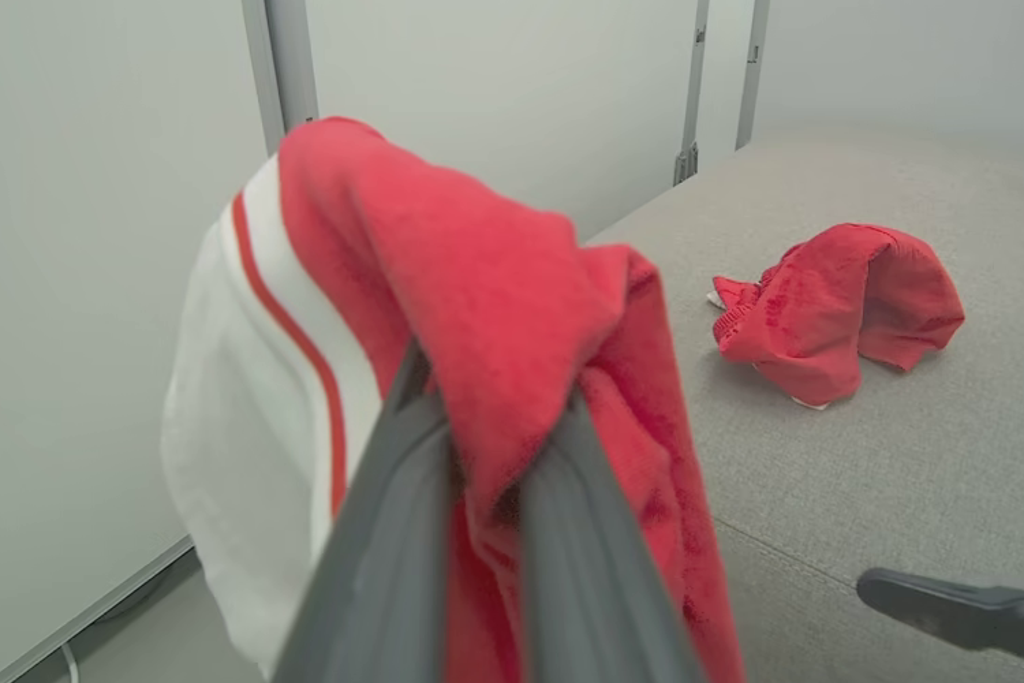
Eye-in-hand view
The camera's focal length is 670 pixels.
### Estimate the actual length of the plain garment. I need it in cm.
17.1 cm

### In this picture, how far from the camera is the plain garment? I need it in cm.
47.4 cm

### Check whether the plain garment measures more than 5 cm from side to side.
yes

